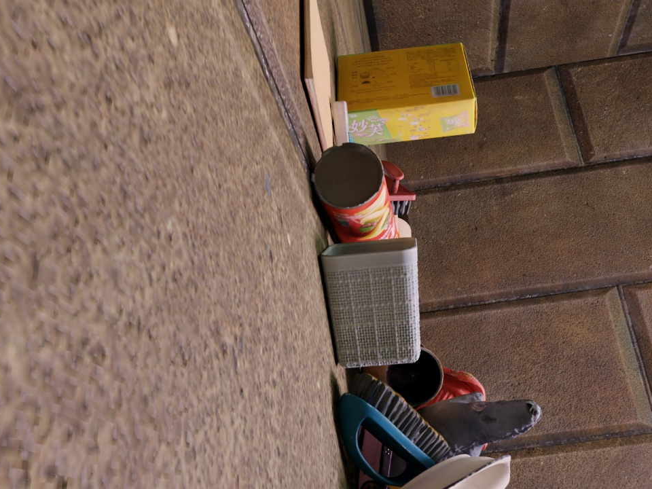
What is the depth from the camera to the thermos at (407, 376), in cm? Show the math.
Opposite edges: (366, 367), (420, 406)
Actual size across the line of sight ≈ 7.6 cm
Size in the image = sqrt((420 - 366)^2 + (406 - 367)^2) = 67 px
Focal length ≈ 620 px
Distance = focal length * actual size / size in the image = 620 * 7.6 / 67 = 70.3 cm
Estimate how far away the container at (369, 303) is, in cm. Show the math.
Opposite edges: (368, 240), (368, 367)
Actual size across the line of sight ≈ 12.4 cm
Size in the image = 367 - 240 = 127 px
Distance = focal length * actual size / size in the image = 620 * 12.4 / 127 = 60.5 cm
